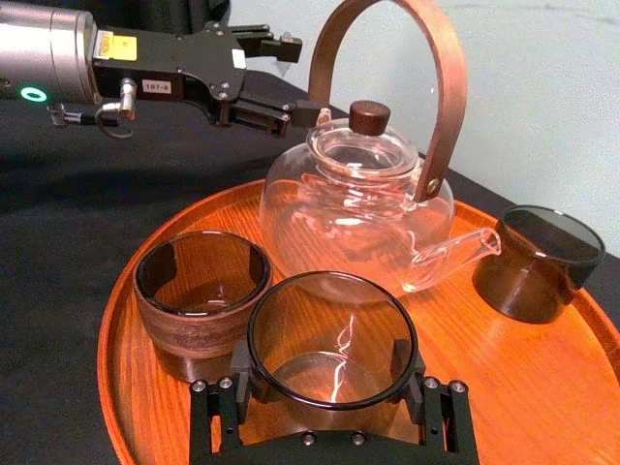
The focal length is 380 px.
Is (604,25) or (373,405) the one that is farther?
(604,25)

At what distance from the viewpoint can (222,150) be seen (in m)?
0.46

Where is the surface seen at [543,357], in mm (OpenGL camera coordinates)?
(152, -78, -248)

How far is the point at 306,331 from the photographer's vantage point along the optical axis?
0.20 metres

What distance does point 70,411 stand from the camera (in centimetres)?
19.5

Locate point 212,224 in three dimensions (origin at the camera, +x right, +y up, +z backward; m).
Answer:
(-0.086, 0.012, -0.331)

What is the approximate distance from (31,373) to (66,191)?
0.21 metres

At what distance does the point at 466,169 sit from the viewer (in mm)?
476

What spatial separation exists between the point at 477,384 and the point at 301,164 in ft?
0.58

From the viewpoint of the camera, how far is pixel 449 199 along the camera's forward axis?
0.26 meters

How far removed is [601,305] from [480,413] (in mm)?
165

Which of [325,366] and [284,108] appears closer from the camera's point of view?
[325,366]

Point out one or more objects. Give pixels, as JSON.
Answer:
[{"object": "glass", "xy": [330, 340]}]

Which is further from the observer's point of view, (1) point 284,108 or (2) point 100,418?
(1) point 284,108

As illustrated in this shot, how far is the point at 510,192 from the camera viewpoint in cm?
43.8

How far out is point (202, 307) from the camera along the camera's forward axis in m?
0.25

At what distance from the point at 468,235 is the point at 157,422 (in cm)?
19.2

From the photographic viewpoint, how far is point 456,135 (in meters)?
0.21
